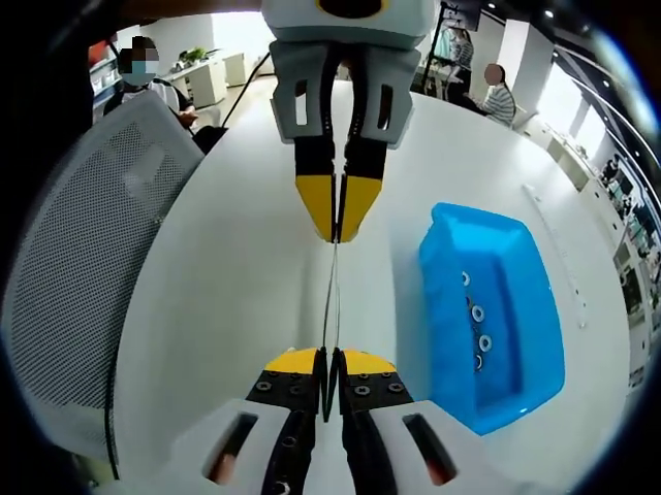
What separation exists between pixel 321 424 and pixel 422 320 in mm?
109

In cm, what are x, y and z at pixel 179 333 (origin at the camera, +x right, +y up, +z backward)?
(-12.3, -6.6, -13.6)

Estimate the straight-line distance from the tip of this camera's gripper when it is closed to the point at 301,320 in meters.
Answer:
0.040

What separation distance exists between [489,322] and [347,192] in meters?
0.167

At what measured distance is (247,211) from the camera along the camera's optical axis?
20.7 centimetres

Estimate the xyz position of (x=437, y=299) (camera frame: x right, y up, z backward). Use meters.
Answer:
(0.077, -0.035, -0.143)

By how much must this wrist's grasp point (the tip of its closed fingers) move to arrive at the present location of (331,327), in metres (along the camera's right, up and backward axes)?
(-0.005, 0.007, -0.026)

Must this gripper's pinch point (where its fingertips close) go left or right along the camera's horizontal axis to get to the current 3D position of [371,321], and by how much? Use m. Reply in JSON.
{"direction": "right", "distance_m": 0.025}

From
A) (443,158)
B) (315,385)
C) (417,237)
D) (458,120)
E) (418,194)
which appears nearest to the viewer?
(315,385)

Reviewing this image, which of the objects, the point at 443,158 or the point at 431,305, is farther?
the point at 443,158

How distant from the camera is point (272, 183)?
0.761 feet

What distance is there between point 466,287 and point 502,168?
0.332 metres

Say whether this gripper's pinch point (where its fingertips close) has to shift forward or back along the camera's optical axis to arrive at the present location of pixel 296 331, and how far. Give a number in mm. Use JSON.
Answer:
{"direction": "forward", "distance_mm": 23}

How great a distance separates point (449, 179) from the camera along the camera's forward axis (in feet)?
0.860

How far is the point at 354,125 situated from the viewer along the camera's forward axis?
0.341ft

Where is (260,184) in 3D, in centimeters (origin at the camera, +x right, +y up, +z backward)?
(-8.1, 7.7, -23.1)

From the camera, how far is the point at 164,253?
0.175 metres

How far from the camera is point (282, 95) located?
0.093 meters

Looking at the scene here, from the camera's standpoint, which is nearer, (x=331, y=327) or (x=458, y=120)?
(x=331, y=327)

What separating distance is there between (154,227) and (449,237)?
0.315 m

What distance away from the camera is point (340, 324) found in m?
0.153

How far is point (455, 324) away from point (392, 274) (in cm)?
7.3

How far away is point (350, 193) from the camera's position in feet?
0.395

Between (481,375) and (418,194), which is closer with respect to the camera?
(481,375)

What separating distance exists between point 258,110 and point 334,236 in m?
0.392

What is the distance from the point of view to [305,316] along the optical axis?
155 mm

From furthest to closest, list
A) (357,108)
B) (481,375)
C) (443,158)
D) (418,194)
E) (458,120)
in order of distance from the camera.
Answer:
(458,120) > (443,158) > (418,194) > (481,375) > (357,108)
